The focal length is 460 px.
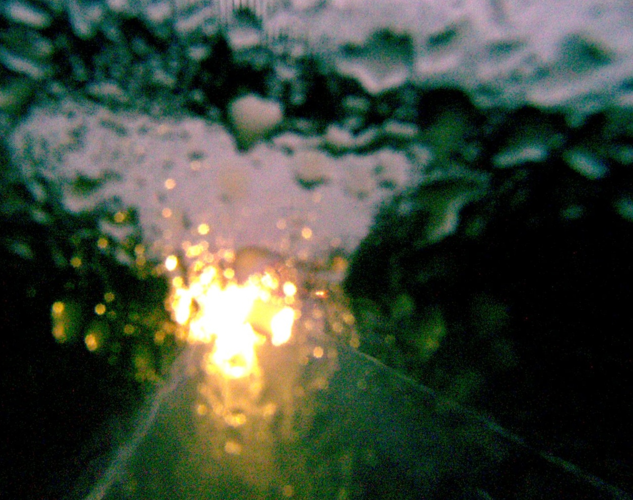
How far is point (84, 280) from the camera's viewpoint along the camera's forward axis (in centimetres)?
2077

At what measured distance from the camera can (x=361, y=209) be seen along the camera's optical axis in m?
44.5

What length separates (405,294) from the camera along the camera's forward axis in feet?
123

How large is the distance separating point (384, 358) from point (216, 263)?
763 cm

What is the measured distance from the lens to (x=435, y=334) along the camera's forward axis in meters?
14.0

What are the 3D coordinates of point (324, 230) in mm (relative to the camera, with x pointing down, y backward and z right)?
(-111, -2851, 29)

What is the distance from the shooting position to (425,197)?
37.1 metres

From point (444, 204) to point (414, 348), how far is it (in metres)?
27.3

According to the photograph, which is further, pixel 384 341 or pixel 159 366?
pixel 384 341

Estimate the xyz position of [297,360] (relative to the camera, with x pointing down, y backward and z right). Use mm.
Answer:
(2404, -9852, -446)

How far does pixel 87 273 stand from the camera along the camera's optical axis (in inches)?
873

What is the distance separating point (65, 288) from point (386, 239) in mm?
32799

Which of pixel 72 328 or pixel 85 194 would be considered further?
pixel 85 194

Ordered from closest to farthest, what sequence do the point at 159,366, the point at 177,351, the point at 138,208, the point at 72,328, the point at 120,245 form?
the point at 159,366 → the point at 177,351 → the point at 72,328 → the point at 120,245 → the point at 138,208

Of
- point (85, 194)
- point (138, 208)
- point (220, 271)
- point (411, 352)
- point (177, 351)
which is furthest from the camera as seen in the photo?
point (85, 194)

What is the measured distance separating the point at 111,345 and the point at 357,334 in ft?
24.4

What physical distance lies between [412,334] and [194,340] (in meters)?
7.08

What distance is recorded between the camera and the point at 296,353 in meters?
10.7

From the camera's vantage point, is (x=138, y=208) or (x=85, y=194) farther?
(x=85, y=194)

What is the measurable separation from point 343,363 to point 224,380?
8.80ft

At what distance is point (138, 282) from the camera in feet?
104

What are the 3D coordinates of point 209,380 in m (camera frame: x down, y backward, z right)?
(2.37, -8.00, -1.95)

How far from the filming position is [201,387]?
738 cm
